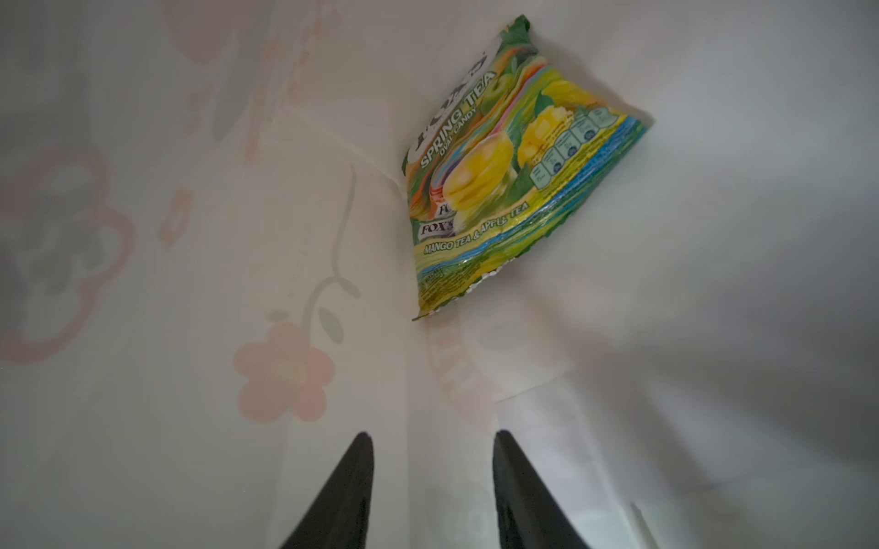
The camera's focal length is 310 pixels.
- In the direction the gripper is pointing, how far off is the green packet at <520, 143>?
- roughly 0.111 m
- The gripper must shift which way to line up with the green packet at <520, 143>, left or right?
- right
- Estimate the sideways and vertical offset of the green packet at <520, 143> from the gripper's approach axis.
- right by 0.048 m, up by 0.071 m
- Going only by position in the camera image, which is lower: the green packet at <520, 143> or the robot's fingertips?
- the robot's fingertips
